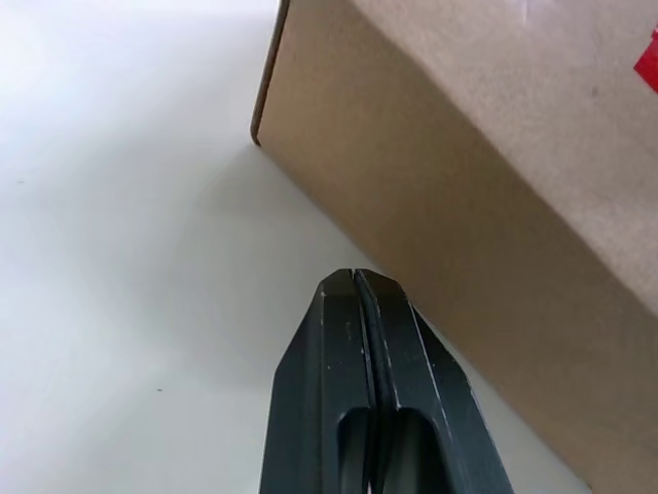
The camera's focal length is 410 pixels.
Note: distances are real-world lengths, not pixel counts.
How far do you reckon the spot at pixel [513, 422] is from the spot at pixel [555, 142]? 3in
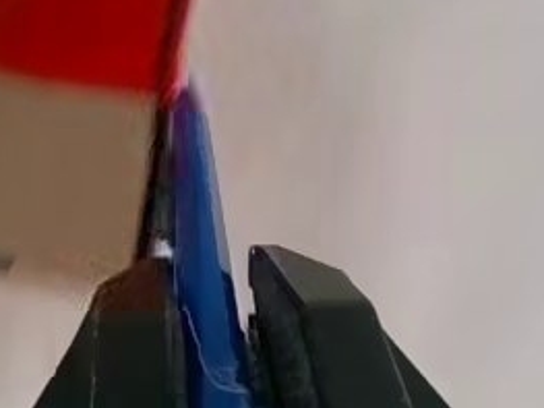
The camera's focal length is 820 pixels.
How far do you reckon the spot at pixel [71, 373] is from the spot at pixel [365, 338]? 1in
